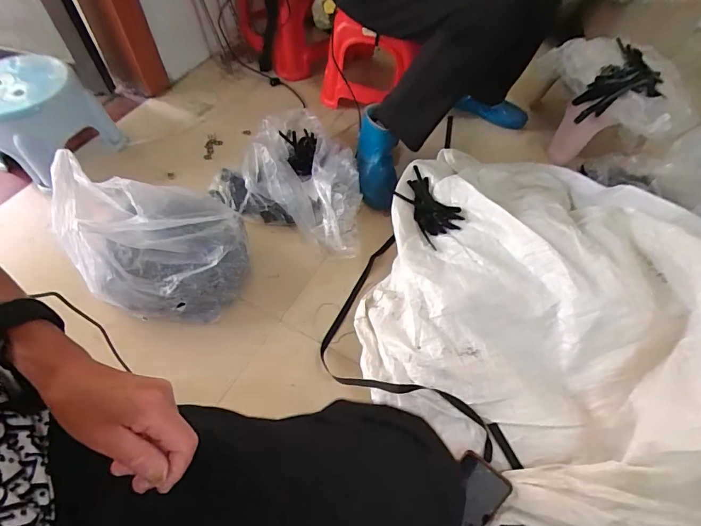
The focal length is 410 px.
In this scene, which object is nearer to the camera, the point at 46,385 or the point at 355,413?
the point at 46,385

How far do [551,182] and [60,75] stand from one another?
122.0cm

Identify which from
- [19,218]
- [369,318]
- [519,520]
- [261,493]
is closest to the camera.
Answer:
[261,493]

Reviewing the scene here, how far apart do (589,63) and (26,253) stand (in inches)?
60.92

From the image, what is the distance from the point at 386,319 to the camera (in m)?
0.716

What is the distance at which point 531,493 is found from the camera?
0.557m

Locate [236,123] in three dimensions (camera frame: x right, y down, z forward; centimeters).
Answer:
(-32.7, -40.0, 117.2)

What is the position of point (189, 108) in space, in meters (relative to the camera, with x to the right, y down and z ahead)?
(-0.468, -0.449, 1.184)

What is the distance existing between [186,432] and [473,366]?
0.448 meters

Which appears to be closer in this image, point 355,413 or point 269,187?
point 355,413

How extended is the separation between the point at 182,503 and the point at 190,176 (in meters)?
0.868

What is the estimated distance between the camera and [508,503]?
22.32 inches

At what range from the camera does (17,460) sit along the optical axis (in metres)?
0.312

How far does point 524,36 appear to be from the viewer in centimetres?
77.8

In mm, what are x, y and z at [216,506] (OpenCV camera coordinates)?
(-111, 201, 337)

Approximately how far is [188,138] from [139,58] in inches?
10.67

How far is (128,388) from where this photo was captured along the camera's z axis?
11.41 inches

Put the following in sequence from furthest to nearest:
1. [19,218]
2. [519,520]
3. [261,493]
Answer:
1. [19,218]
2. [519,520]
3. [261,493]

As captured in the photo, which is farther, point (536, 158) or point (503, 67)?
point (536, 158)

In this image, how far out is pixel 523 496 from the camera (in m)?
0.561

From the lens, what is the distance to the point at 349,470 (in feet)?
1.120

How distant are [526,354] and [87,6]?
4.276 ft

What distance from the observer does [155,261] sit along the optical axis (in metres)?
0.785
